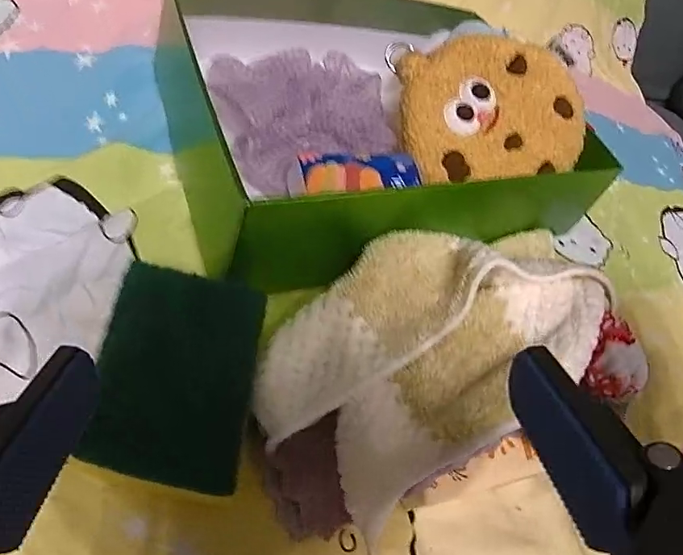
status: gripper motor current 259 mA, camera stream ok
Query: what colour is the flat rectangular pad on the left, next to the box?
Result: The flat rectangular pad is dark green.
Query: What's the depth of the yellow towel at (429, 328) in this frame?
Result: 0.194 metres
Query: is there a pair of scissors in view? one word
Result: No
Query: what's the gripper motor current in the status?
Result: The gripper motor current is 259 mA.
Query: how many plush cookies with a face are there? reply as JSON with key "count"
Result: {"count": 1}
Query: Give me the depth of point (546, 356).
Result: 0.101 metres
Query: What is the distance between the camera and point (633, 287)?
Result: 0.331 metres
